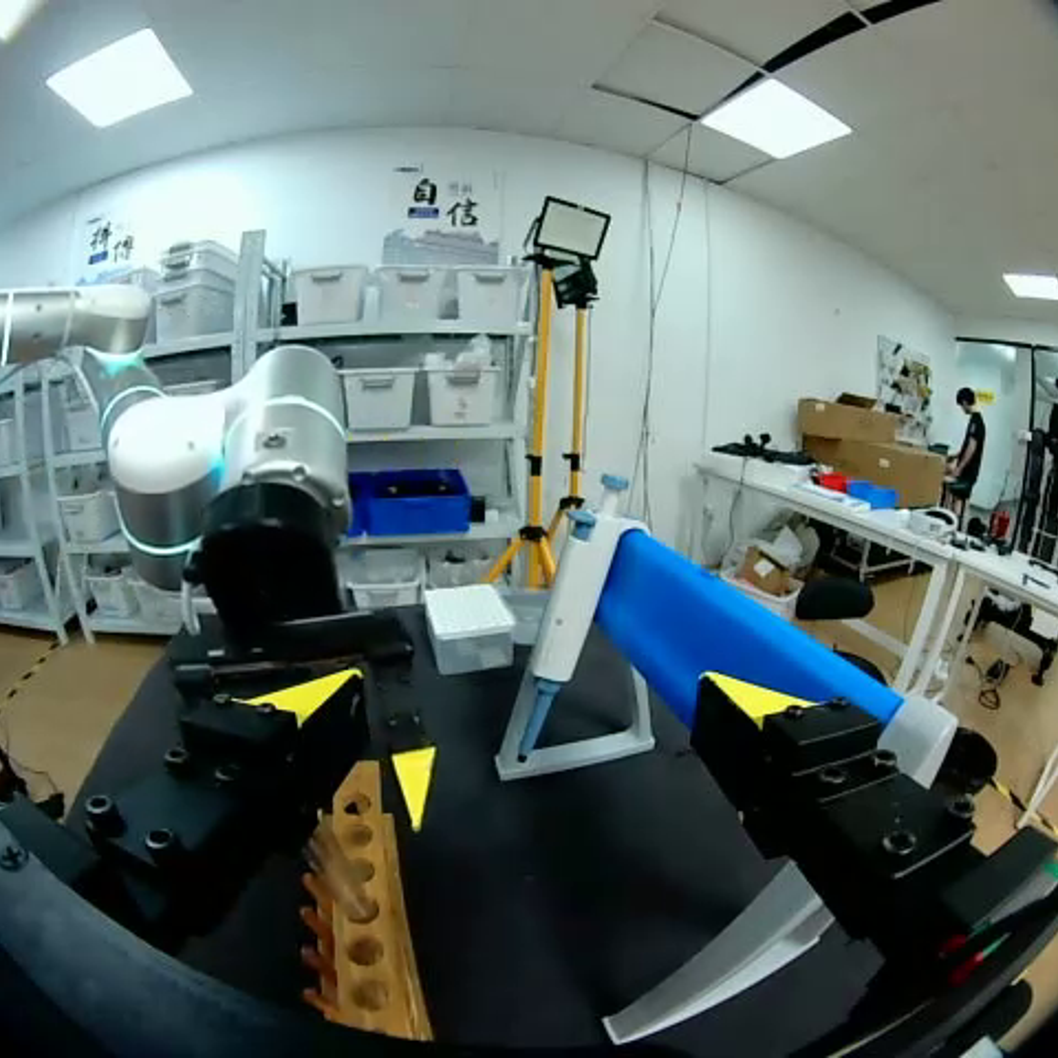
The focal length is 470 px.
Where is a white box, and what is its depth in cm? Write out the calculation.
Pixel: (468, 624)
Endpoints: (431, 633), (514, 622)
Span in pixels = sqrt((514 - 431)^2 + (633 - 622)^2) = 84 px
Physical span ≈ 10.6 cm
Depth = focal length * physical span / span in pixels = 470 * 10.6 / 84 = 59.3 cm
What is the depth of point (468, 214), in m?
2.035
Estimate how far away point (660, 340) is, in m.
2.503
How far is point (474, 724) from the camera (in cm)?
47.8
